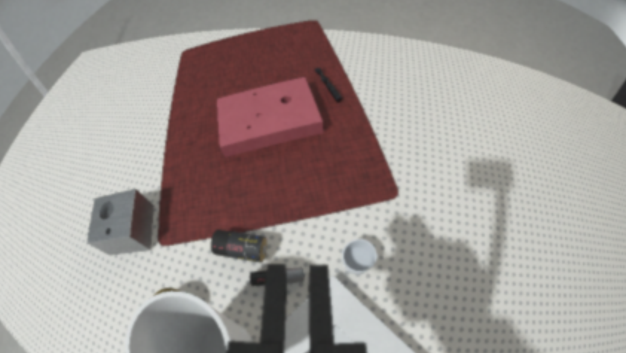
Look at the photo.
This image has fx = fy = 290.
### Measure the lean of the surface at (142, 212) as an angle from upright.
0 deg.

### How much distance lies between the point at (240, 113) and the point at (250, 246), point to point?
17.5 cm.

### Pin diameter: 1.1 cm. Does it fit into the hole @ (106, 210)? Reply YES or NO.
YES.

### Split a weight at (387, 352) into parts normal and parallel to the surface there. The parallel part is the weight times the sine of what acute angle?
0 deg.

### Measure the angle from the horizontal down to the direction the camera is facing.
58 deg.

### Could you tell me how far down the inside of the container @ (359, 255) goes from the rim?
1.5 cm.

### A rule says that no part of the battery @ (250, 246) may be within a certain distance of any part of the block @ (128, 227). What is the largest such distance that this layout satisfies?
8.5 cm.

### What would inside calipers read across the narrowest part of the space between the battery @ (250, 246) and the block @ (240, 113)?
10.1 cm.

